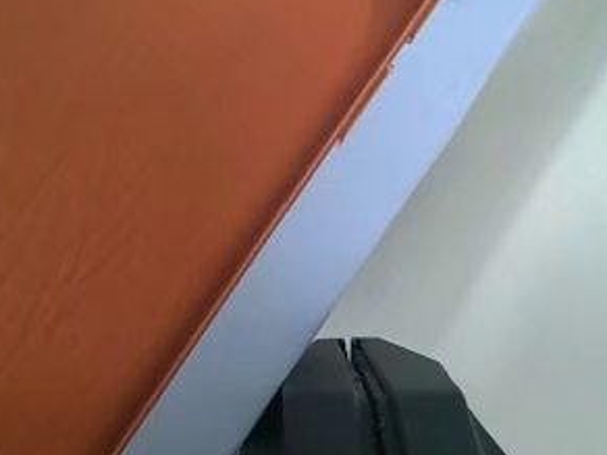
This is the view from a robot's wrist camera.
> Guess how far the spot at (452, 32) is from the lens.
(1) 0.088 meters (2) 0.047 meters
(1)
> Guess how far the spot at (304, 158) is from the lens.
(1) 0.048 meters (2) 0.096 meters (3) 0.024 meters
(2)
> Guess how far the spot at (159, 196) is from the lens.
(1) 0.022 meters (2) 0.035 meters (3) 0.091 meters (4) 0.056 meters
(3)
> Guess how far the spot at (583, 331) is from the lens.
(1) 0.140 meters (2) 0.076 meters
(1)
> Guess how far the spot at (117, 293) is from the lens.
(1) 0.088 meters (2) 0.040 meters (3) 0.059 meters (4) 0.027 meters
(1)
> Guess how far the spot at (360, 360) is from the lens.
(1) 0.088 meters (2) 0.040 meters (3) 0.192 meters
(1)
